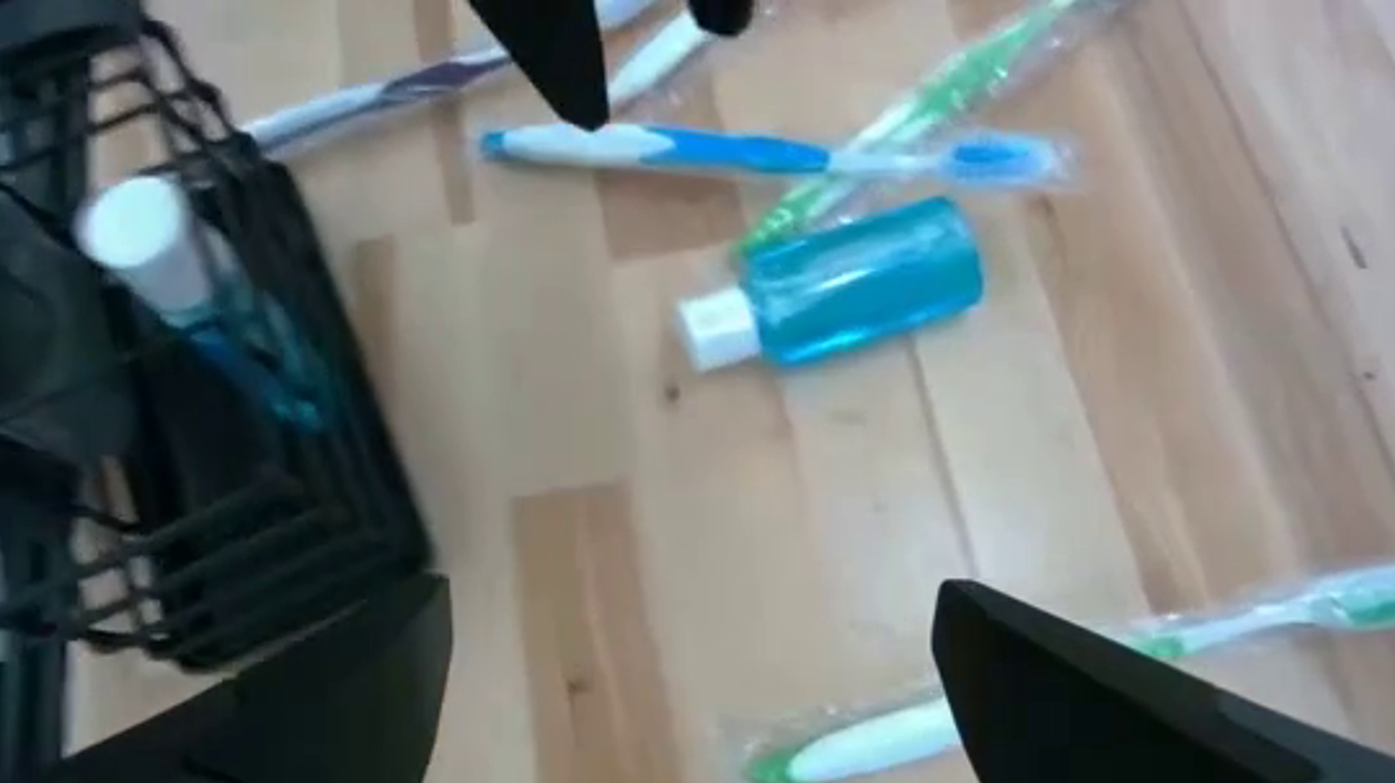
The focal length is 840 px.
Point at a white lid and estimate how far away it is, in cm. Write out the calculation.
Position in the image: (714, 319)
Opposite edges: (682, 339), (752, 320)
Apparent size = sqrt((752 - 682)^2 + (339 - 320)^2) = 73 px
Real size: about 2.1 cm
Depth = focal length * real size / apparent size = 840 * 2.1 / 73 = 24.2 cm
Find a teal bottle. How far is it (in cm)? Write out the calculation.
Position in the image: (840, 288)
Opposite edges: (682, 337), (976, 247)
Apparent size = sqrt((976 - 682)^2 + (337 - 247)^2) = 307 px
Real size: about 9.2 cm
Depth = focal length * real size / apparent size = 840 * 9.2 / 307 = 25.2 cm
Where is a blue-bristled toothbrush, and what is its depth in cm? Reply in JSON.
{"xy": [990, 158], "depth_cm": 24.5}
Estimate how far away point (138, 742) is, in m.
0.06
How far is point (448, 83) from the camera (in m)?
0.30
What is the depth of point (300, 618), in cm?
24.3
